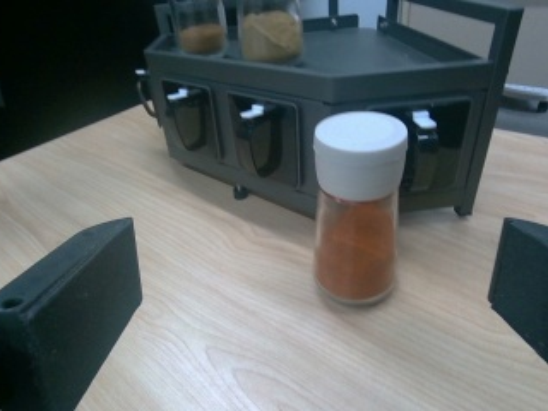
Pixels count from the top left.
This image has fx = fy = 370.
Hey, how wide's the red-orange spice jar seen at (362, 137)? Use centimeters.
Answer:
around 5cm
Along whichever side is longest, how long is the red-orange spice jar seen at (362, 137)? Use centimeters.
Answer:
around 14cm
